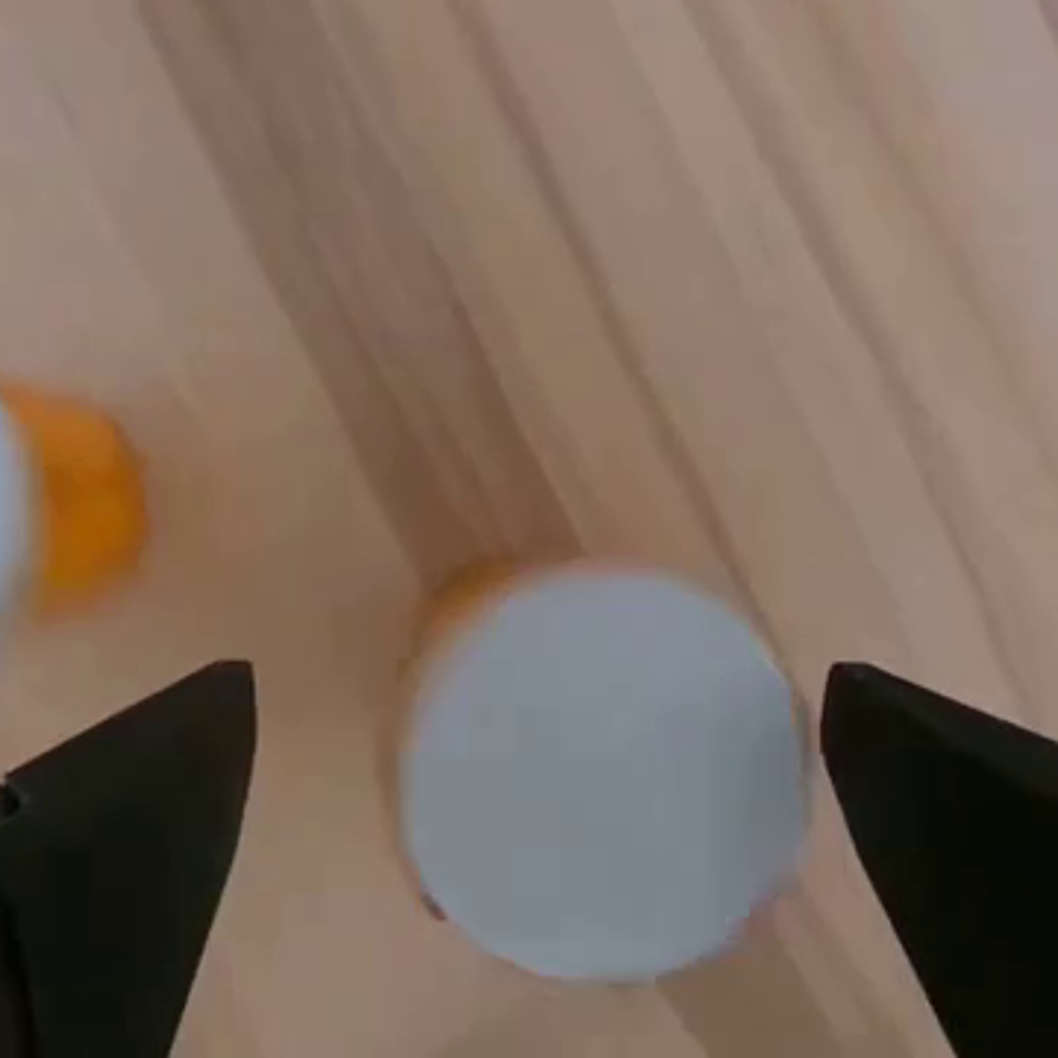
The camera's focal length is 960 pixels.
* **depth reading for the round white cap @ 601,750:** 106 millimeters
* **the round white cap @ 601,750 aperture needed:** 45 millimeters
